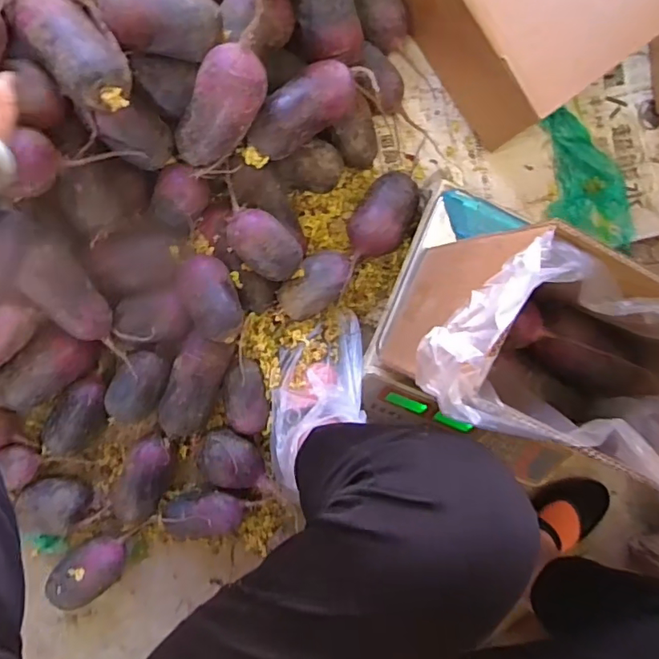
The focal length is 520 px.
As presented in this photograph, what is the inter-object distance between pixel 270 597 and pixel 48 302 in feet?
1.296

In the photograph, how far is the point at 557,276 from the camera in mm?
354

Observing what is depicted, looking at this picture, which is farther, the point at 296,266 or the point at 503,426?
the point at 296,266

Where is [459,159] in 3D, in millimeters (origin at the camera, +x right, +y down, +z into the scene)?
(176, -230, 704)

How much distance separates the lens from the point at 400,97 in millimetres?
658

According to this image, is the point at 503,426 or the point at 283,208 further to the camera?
the point at 283,208

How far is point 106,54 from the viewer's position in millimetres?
457

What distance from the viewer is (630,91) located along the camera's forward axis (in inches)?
29.09

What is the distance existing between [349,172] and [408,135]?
0.319ft

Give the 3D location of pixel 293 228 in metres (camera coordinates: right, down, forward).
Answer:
(-0.044, -0.123, 0.630)

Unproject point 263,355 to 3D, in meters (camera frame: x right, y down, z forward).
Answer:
(-0.083, 0.033, 0.652)

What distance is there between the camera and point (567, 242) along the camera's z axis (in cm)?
37.2

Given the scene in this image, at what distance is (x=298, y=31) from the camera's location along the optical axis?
60.2 centimetres

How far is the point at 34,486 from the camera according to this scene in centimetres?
63.8

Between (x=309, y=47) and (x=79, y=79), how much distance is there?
26.4 cm

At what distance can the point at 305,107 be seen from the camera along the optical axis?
1.845 feet

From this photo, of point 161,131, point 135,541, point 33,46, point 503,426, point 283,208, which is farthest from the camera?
point 135,541

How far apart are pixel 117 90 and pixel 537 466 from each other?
674 millimetres

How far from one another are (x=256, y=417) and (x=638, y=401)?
0.417 m

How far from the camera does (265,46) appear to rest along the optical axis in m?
0.568

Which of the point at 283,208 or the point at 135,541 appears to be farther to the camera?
the point at 135,541

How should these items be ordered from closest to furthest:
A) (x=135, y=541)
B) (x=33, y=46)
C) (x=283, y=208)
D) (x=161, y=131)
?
(x=33, y=46), (x=161, y=131), (x=283, y=208), (x=135, y=541)

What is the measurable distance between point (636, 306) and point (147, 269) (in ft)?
1.641
